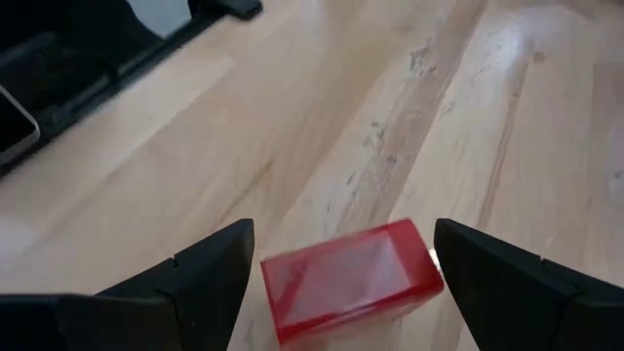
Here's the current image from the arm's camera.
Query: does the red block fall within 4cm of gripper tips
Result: Yep.
